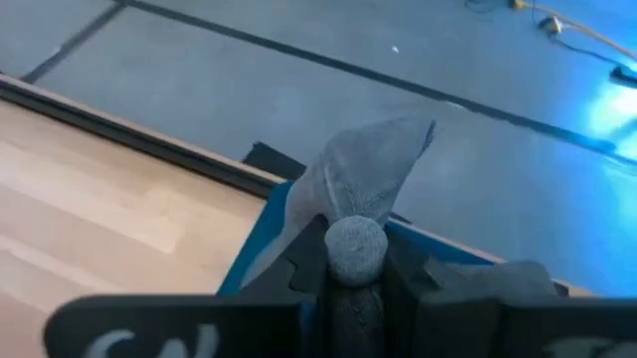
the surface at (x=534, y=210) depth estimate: 1.4 m.
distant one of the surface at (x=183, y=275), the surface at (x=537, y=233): The surface at (x=537, y=233).
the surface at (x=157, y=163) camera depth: 0.4 m.
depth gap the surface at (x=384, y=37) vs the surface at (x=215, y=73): 0.3 m.
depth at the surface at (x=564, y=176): 1.5 m.
